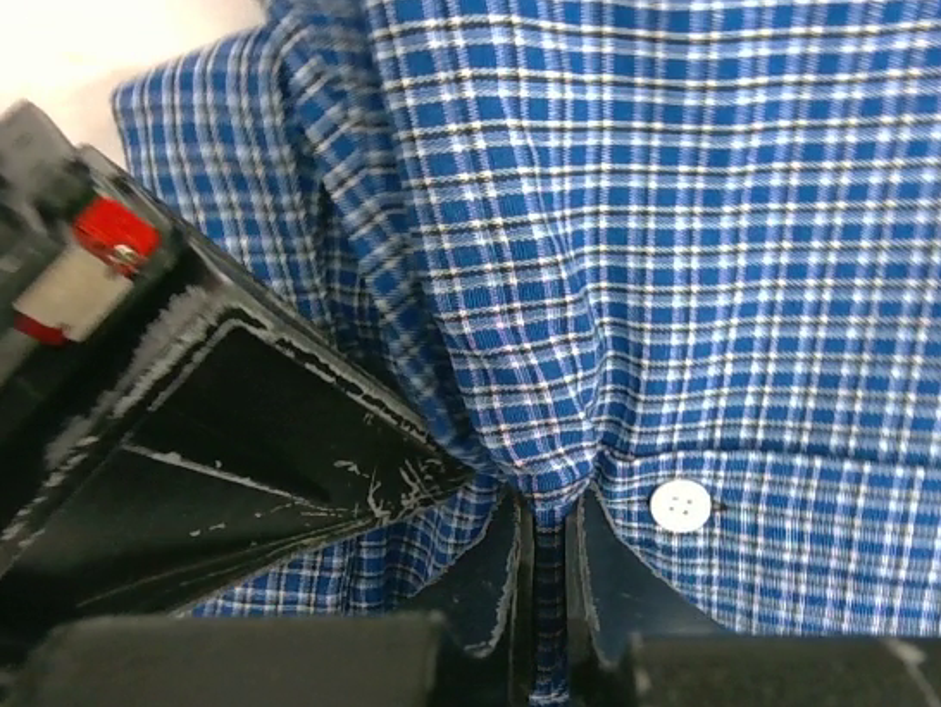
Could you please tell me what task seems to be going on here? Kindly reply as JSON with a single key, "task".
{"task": "gripping and handling a garment"}
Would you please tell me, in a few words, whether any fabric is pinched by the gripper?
Yes, some is pinched.
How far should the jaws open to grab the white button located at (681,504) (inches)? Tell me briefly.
About 0.5 inches.
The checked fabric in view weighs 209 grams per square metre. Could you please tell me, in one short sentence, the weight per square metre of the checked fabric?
The checked fabric weighs 209 grams per square metre.
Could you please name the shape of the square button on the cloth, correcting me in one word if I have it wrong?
Round
